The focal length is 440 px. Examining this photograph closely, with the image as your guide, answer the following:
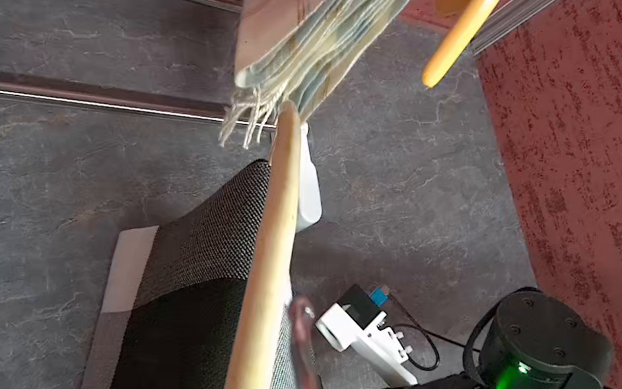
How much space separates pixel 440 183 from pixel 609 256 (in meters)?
0.287

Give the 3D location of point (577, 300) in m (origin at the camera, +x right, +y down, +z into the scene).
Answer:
(0.428, 0.164, 0.824)

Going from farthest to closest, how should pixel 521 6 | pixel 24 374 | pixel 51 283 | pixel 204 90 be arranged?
pixel 521 6, pixel 204 90, pixel 51 283, pixel 24 374

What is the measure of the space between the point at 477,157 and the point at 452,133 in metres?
0.060

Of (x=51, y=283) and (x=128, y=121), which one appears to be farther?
(x=128, y=121)

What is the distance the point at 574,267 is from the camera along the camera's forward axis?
83.1cm

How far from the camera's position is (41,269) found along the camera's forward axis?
378mm

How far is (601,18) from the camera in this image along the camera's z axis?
809 millimetres

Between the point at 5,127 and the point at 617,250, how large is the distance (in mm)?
871

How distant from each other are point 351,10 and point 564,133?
65.3cm

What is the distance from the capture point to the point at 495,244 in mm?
779

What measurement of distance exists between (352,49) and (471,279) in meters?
0.479

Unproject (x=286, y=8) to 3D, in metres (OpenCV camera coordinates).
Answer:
(-0.021, -0.132, 0.337)

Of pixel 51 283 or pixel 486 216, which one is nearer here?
pixel 51 283

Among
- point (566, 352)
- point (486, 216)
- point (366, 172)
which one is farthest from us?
point (486, 216)

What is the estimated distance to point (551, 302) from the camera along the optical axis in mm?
349

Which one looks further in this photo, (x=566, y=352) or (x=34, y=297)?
(x=34, y=297)

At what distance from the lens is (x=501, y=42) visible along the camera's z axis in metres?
0.942

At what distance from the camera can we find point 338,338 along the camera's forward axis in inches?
15.58

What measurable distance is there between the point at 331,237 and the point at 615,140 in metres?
0.506

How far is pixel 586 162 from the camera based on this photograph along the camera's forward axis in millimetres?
820

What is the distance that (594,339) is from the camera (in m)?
0.328

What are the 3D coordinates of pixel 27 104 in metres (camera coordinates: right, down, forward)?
(-0.290, -0.086, 0.412)
